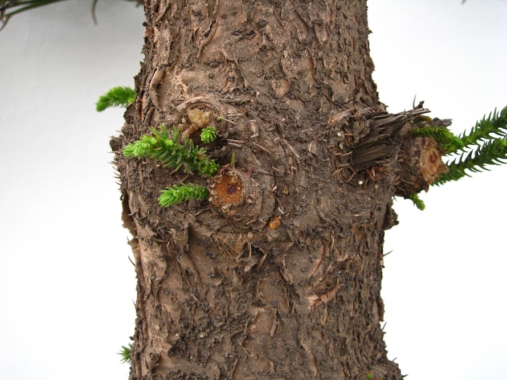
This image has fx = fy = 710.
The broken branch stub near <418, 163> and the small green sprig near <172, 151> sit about 22.6 centimetres from each other.
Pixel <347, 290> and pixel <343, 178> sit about 8.6 centimetres from each other.
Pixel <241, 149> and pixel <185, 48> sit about 8.8 centimetres from each other.
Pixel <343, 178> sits 52.1 centimetres from the camera.
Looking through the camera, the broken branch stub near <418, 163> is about 57.7 centimetres away.
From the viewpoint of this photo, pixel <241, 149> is 49.5 centimetres away.
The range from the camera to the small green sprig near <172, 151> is 44.9 centimetres.
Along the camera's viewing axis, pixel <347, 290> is 53.7 centimetres out.
